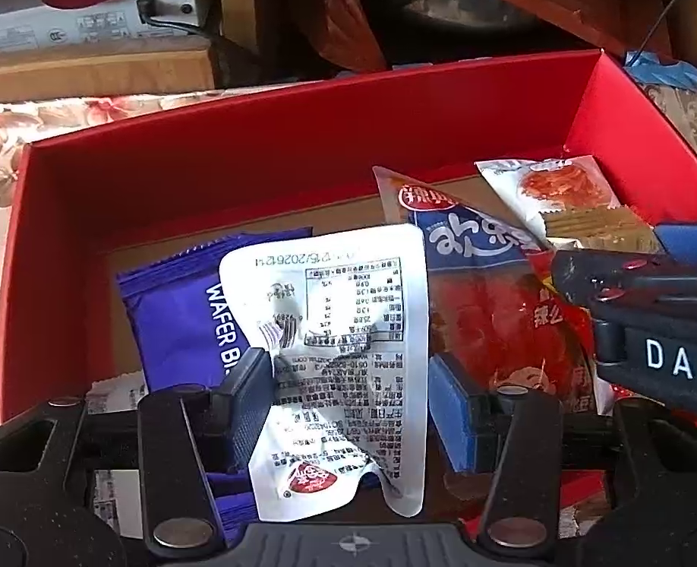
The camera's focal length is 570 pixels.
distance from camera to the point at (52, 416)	8.7 cm.
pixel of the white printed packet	(348, 330)
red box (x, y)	(280, 163)
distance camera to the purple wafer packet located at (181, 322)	19.3 cm.
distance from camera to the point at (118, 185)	23.4 cm.
